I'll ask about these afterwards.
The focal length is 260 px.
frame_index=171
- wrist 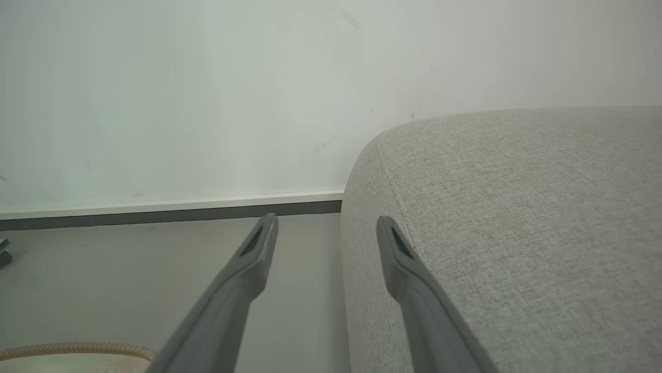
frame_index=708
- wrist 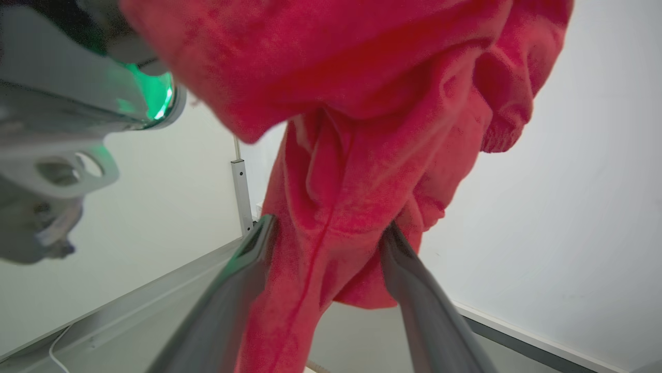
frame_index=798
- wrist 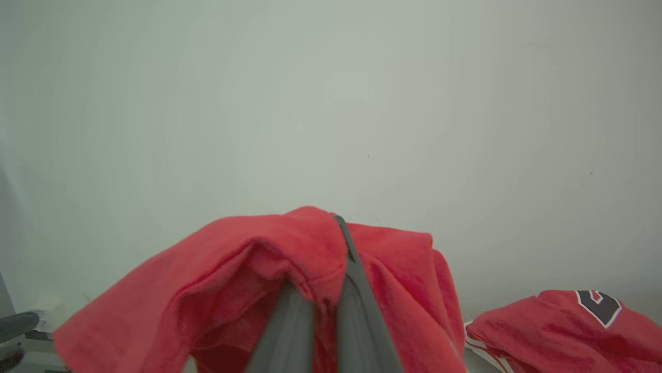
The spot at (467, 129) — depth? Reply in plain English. Depth: 0.585 meters.
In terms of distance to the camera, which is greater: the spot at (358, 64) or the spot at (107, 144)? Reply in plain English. The more distant is the spot at (107, 144).
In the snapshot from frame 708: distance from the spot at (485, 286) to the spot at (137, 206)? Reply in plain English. Estimated: 0.863 meters.
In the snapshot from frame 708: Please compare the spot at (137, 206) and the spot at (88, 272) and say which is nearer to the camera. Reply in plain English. Looks like the spot at (88, 272).
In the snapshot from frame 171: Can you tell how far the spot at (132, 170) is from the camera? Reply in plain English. Estimated at 0.596 meters.
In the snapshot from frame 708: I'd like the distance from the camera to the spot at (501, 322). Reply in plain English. 0.624 meters.
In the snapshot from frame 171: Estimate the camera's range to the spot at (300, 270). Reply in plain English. Maybe 0.554 meters.
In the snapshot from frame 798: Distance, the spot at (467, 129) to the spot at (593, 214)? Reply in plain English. approx 0.402 meters
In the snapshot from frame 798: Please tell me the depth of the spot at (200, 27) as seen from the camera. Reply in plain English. The spot at (200, 27) sits about 0.574 meters away.
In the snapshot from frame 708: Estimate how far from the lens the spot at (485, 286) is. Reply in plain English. It's about 0.632 meters away.
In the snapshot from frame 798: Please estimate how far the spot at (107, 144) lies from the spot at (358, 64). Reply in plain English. Around 0.689 meters, point to point.
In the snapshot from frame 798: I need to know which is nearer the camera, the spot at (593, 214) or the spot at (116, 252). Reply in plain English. The spot at (593, 214) is nearer the lens.
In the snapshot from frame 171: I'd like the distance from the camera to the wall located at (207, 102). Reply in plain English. Approximately 0.506 meters.
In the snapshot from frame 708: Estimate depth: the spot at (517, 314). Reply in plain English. Around 0.601 meters.
